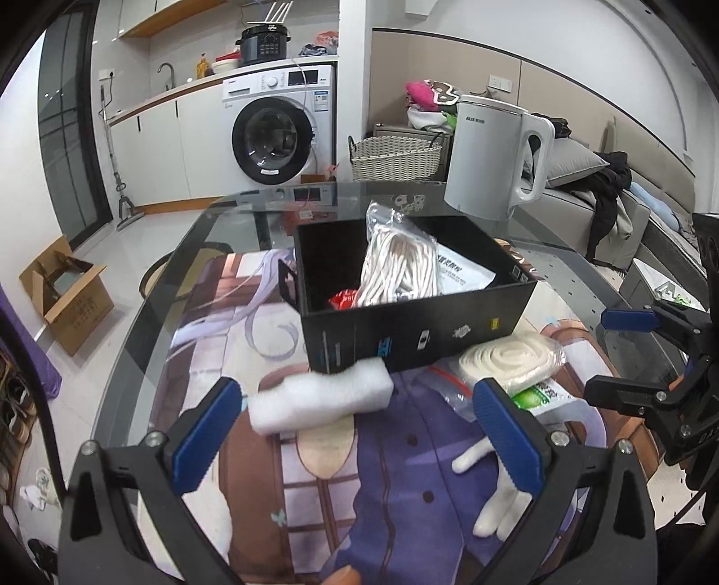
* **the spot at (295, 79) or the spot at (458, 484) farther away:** The spot at (295, 79).
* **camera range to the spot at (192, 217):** 155.0 centimetres.
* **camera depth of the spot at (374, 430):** 17.1 centimetres.
